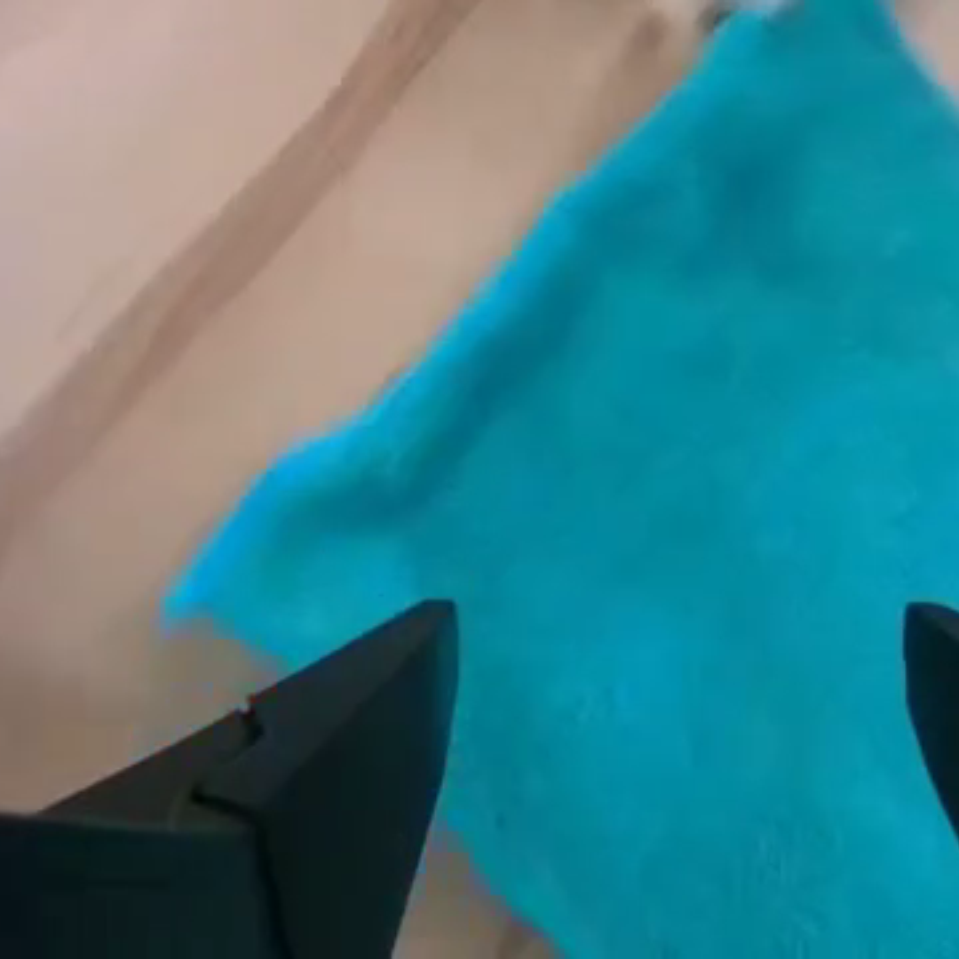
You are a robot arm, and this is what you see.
Q1. The cloth at (x=805, y=400), left of the hand or right of it?
A1. Right

Q2. Project the fingertip-to-cloth at (x=805, y=400) vector onto the approach axis: how long is it?
A2. 12.4 cm

